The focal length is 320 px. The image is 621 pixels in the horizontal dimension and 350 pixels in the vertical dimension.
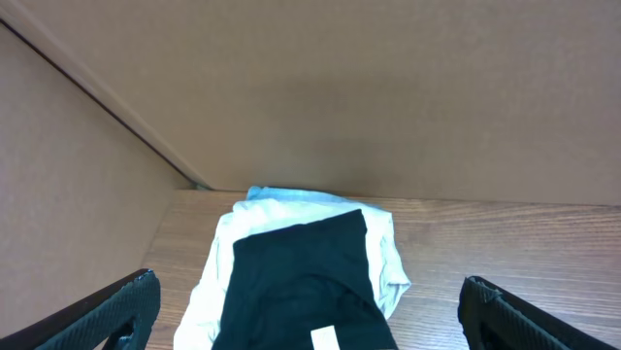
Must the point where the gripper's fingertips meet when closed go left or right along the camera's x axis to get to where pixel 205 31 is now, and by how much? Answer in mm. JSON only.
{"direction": "left", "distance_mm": 96}

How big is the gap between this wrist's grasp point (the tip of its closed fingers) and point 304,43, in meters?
0.241

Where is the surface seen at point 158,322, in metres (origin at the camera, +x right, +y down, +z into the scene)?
(-0.250, 0.239, 0.511)

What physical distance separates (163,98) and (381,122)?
0.872 ft

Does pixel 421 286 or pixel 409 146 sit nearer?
pixel 409 146

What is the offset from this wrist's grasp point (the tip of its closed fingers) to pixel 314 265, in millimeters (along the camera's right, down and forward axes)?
(5, 77, 292)

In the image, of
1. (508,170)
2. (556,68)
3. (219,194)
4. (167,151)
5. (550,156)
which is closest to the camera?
(556,68)

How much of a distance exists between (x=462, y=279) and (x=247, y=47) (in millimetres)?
425

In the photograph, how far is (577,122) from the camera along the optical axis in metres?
0.324

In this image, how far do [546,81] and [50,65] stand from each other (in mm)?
580

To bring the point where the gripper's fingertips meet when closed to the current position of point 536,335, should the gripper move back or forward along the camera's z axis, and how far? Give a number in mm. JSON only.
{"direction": "back", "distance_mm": 31}

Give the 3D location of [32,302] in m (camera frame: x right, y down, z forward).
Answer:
(-0.374, 0.170, 0.419)

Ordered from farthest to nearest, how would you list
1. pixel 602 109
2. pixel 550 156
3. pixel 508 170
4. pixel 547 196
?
pixel 547 196 > pixel 508 170 > pixel 550 156 > pixel 602 109

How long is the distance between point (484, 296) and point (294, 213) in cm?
39.4

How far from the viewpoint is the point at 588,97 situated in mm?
294

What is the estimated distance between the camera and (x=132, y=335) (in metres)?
0.083

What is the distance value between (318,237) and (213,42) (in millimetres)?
254

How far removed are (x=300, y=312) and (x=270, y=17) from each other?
0.308 metres

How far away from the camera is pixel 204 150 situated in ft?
1.609

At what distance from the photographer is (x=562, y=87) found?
28.7cm

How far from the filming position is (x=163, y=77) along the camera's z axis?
0.349 meters

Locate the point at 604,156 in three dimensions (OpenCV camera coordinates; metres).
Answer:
(0.344, -0.023, 0.366)

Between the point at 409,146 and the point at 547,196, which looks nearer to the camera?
the point at 409,146

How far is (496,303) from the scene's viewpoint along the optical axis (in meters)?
0.077

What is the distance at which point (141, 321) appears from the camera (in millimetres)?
86

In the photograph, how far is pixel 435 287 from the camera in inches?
18.14

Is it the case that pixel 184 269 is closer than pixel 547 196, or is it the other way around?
pixel 547 196
